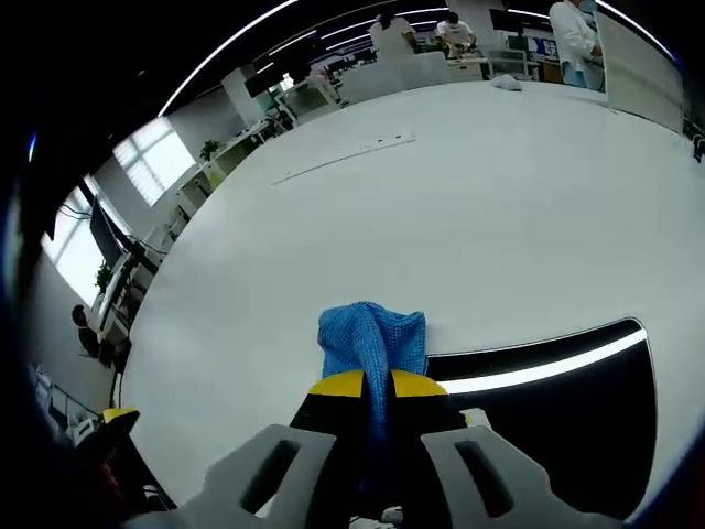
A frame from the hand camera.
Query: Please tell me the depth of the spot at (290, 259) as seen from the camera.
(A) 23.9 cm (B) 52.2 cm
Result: (A)
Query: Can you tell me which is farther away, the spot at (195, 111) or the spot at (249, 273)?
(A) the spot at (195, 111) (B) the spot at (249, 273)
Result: (A)
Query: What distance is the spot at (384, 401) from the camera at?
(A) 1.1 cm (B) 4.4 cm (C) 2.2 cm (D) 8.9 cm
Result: (D)
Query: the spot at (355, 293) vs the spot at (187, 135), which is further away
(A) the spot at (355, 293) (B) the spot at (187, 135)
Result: (B)
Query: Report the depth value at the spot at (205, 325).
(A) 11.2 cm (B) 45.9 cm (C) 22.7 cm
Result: (C)
